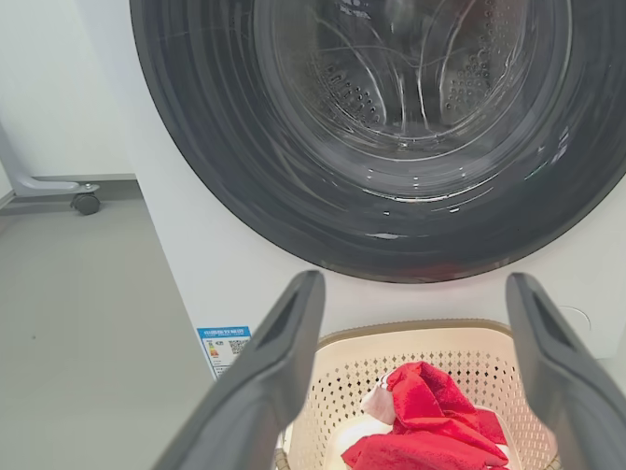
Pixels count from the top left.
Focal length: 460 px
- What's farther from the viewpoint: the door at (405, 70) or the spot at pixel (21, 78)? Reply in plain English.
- the spot at pixel (21, 78)
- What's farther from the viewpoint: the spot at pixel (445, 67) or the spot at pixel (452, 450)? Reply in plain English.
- the spot at pixel (445, 67)
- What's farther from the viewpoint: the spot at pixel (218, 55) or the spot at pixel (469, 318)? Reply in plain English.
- the spot at pixel (469, 318)
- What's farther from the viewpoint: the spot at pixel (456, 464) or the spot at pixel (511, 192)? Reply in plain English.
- the spot at pixel (511, 192)
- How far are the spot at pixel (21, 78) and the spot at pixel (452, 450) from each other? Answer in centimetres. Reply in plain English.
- Around 123.6 cm, point to point.
